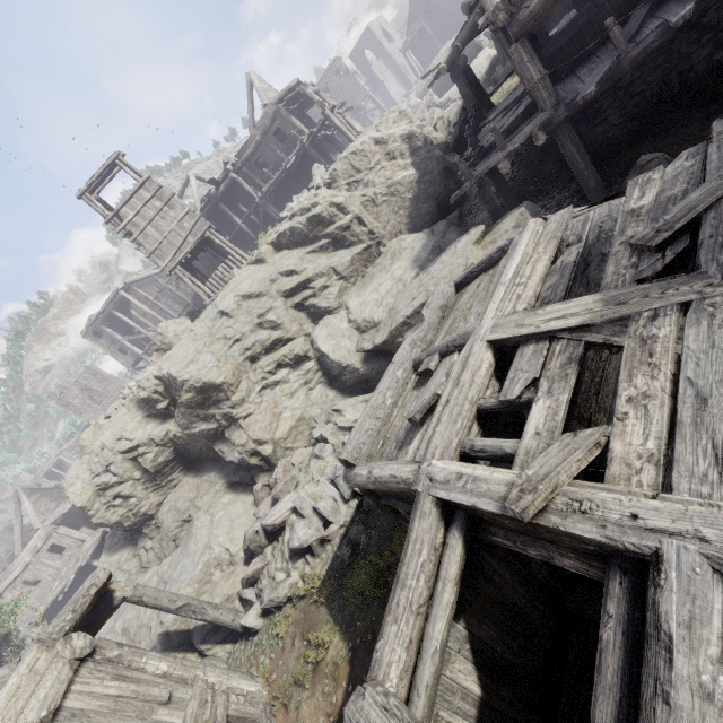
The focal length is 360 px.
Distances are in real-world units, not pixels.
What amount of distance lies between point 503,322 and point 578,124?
10.0 m

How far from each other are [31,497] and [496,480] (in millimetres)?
37118

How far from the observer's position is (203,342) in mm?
14250

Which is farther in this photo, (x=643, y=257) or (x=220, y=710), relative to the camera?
(x=220, y=710)

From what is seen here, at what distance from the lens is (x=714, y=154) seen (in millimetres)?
3914

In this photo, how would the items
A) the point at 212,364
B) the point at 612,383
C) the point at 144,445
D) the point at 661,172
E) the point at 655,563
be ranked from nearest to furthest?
the point at 655,563, the point at 612,383, the point at 661,172, the point at 212,364, the point at 144,445

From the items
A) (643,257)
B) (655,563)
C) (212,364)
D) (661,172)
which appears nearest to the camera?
(655,563)

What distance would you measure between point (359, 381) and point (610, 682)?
11.1 m

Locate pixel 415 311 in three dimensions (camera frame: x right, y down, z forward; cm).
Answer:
(154, -144, 1038)

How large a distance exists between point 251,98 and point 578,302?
3130cm

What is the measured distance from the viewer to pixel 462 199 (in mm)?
18109

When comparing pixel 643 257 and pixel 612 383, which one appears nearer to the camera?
pixel 612 383

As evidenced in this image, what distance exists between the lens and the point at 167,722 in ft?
21.0

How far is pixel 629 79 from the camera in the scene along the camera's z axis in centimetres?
984

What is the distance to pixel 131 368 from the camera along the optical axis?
3947cm

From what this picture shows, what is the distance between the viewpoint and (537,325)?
167 inches

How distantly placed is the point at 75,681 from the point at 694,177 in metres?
11.5

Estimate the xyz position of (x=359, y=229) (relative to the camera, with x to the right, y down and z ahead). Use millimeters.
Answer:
(-76, -5927, 16281)

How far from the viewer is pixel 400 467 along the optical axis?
457 centimetres

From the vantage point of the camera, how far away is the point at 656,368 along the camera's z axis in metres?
2.92

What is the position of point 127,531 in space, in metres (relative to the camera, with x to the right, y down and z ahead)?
(-10.47, 7.59, 16.14)

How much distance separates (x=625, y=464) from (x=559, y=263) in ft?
10.3

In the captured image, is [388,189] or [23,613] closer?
[388,189]
